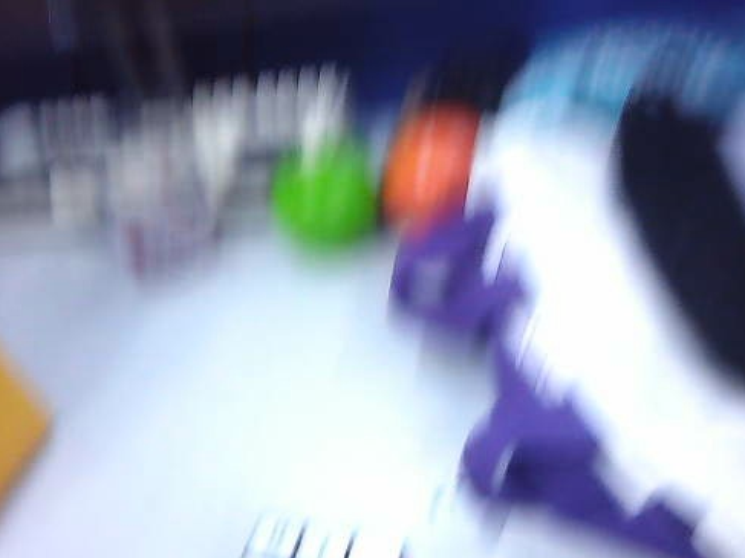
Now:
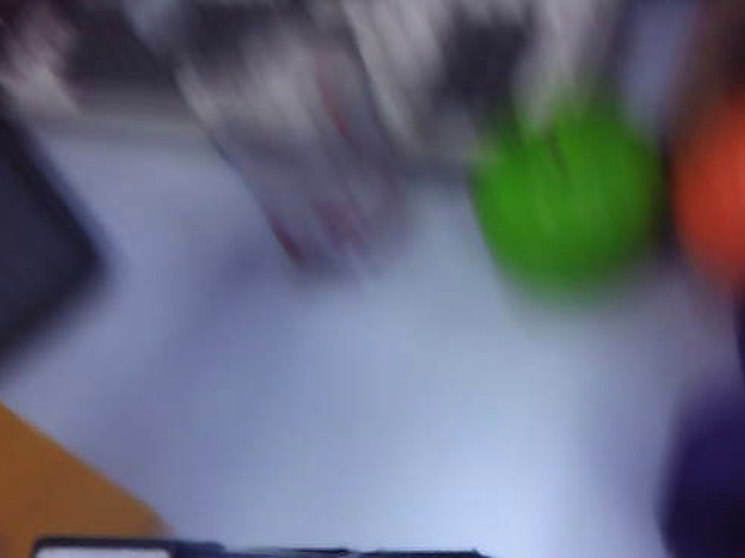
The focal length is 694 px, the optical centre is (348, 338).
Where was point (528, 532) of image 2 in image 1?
[326, 381]
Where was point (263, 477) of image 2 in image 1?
[134, 401]
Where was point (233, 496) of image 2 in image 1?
[110, 417]
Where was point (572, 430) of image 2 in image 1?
[347, 328]
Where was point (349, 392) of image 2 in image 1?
[194, 343]
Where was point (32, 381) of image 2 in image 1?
out of view
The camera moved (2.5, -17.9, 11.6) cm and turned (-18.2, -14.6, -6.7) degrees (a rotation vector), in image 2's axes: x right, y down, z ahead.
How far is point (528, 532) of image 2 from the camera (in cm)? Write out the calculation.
Same point in image 1: (326, 381)
Lens distortion: small
Without the rotation = (326, 381) rotated by (18.2, 14.6, 6.7) degrees = (517, 162)
Shift in y = 162 - 532 = -370 px
Pixels from centre = 162 - 338 = -176 px
Depth = (focal length * move down - pixels from centre * move ahead) / shift = (694 * (-17.9) - (-176) * 11.6) / (-370) = (-12422.6 - (-2041.6)) / (-370) = -10381 / (-370) = 28.1 cm
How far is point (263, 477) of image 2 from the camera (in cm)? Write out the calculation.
Same point in image 1: (134, 401)
Lens distortion: small
Without the rotation = (134, 401) rotated by (18.2, 14.6, 6.7) degrees = (322, 164)
Shift in y = 164 - 477 = -313 px
Pixels from centre = 164 - 338 = -174 px
Depth = (focal length * move down - pixels from centre * move ahead) / shift = (694 * (-17.9) - (-174) * 11.6) / (-313) = (-12422.6 - (-2018.4)) / (-313) = -10404.2 / (-313) = 33.2 cm
